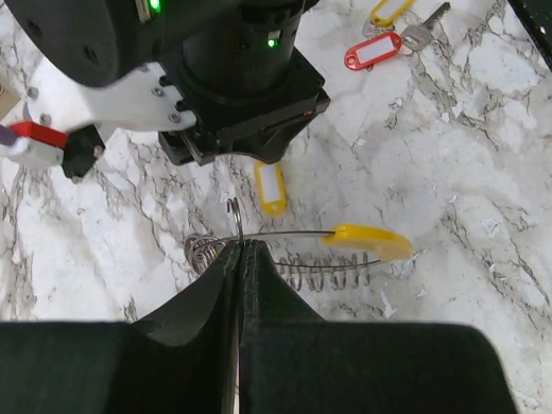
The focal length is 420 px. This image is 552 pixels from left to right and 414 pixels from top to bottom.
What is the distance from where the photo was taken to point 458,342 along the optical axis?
0.033 metres

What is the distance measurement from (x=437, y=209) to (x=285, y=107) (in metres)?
0.156

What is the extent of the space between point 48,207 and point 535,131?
42.8 cm

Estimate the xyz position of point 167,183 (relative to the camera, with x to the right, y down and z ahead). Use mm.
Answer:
(-98, -22, 373)

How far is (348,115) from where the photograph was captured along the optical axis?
1.140 ft

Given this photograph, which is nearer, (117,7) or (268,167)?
(117,7)

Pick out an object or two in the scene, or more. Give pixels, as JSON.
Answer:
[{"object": "keyring", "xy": [367, 242]}]

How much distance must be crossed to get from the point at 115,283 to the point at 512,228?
317 mm

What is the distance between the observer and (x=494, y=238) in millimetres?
296

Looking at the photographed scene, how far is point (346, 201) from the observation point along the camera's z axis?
1.079 ft

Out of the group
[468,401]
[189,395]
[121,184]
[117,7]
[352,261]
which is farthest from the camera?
[121,184]

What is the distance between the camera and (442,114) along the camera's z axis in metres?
0.329

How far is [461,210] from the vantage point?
30.6 centimetres

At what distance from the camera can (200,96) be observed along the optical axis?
0.211 metres

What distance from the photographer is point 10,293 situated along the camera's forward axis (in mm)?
384

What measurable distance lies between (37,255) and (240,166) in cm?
21.4

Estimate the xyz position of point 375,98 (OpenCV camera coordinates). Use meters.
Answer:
(0.082, -0.090, 0.346)

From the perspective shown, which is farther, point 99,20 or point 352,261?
point 352,261
